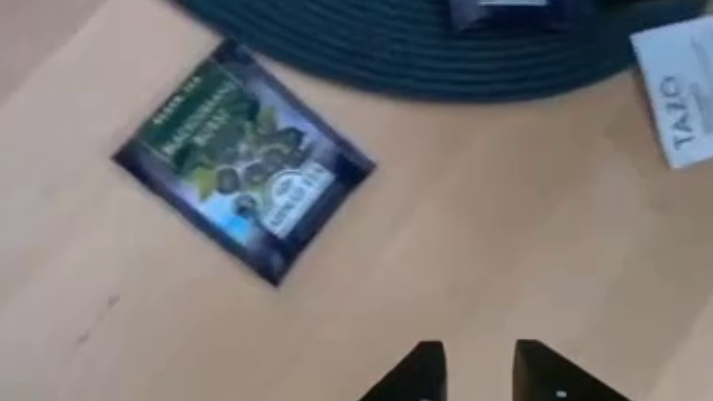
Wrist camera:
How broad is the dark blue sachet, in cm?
7.5 centimeters.
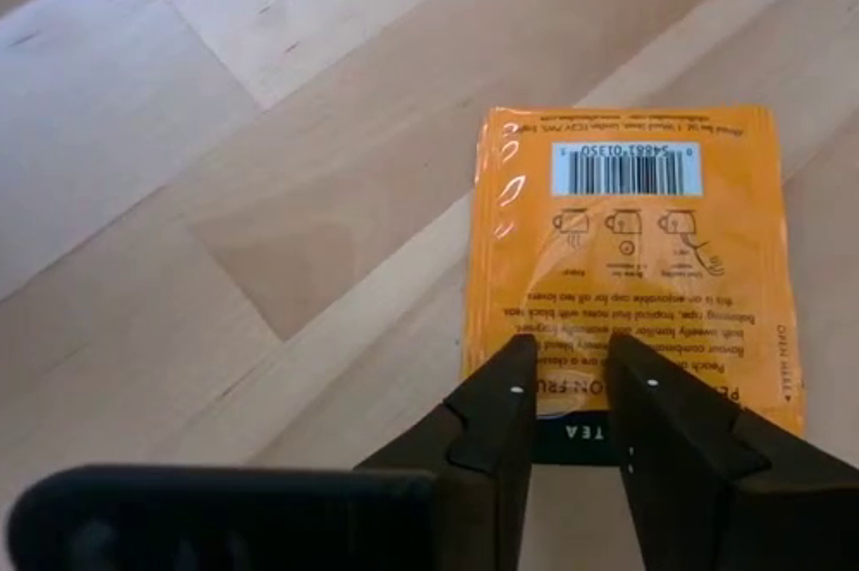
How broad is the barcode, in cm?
1.1 centimeters.
